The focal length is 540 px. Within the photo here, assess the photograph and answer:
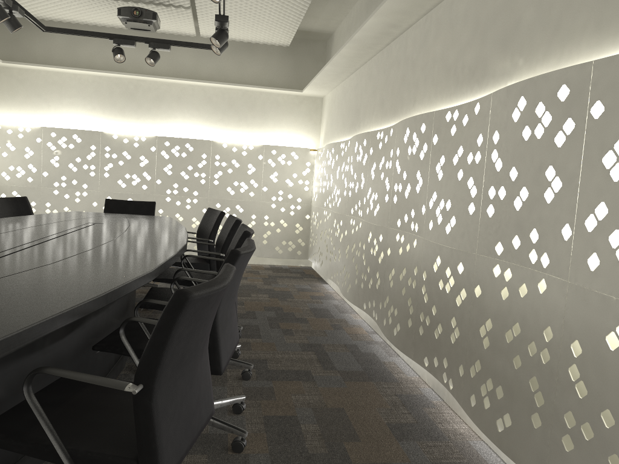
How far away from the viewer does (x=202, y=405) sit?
4.74 feet

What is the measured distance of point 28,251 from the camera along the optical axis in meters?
2.12

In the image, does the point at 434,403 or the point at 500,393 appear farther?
the point at 434,403

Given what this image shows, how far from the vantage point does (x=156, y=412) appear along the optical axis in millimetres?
1158

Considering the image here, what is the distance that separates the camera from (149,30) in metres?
4.78

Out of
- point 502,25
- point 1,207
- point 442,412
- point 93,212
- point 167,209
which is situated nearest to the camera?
point 502,25

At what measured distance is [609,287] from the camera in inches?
55.8

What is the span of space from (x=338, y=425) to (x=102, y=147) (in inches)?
184

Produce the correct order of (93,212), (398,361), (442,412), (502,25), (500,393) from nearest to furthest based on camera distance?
(500,393) < (502,25) < (442,412) < (398,361) < (93,212)

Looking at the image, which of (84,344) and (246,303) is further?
(246,303)

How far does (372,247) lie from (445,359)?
1.47 metres

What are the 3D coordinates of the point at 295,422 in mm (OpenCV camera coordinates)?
(-57, 796, 2243)

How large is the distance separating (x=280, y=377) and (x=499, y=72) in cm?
177

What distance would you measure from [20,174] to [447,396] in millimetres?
5278

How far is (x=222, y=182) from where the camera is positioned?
6.10m

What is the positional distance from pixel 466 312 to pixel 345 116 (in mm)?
3188

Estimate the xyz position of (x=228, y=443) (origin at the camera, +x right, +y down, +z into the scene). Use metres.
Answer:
(-0.31, 0.80, 2.03)

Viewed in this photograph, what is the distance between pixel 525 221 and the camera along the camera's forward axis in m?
1.88

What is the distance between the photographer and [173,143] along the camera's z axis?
5963 mm

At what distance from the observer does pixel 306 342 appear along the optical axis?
3.38m

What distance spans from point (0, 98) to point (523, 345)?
19.5 feet

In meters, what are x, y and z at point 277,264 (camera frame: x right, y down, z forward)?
(-0.38, 0.39, 6.45)

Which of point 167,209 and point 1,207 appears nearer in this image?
point 1,207
